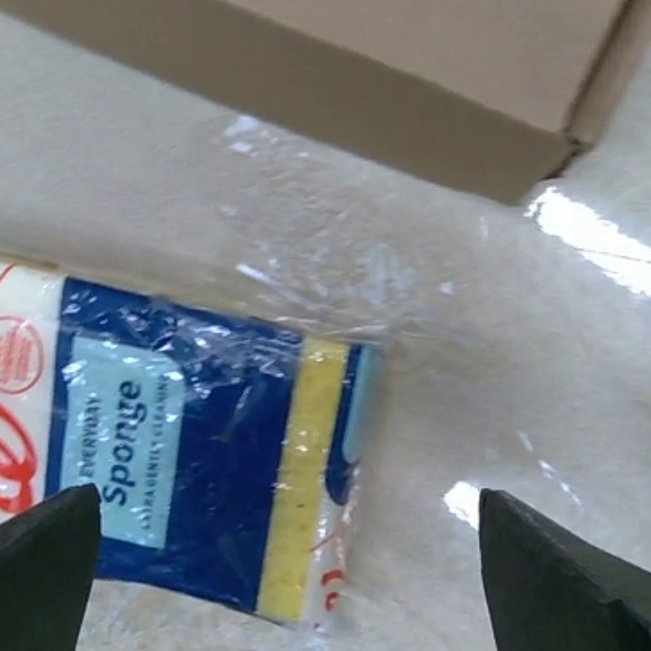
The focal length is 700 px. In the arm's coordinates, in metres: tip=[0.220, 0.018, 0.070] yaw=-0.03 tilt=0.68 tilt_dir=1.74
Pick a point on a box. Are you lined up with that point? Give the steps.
Box: at (465, 74)
Spot straight below the gripper: (306, 474)
Error right in the image ≈ 0.033 m
Error up in the image ≈ 0.085 m
Image right, in the arm's axes = (cos(yaw), sin(yaw)) = (cos(-0.03), sin(-0.03)) = (1.000, -0.030)
Image up, in the arm's axes = (-sin(yaw), cos(yaw)) = (0.030, 1.000)
Move = error right · image right + error up · image up = 0.033 · (1.000, -0.030) + 0.085 · (0.030, 1.000) = (0.036, 0.084) m
New position = tip + move = (0.220, 0.018) + (0.036, 0.084) = (0.256, 0.102) m
Length of the move = √(0.036² + 0.084²) = 0.091 m
Lined up (within 0.02 m)? 0.091 ≥ 0.02, so no
